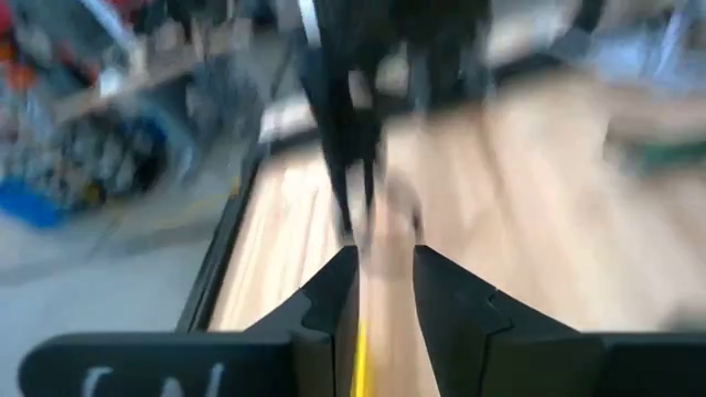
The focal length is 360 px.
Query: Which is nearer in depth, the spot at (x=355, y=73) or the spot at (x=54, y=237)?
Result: the spot at (x=355, y=73)
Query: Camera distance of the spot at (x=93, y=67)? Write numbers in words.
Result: two hundred eighteen centimetres
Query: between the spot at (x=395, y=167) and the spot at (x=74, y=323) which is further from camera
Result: the spot at (x=74, y=323)
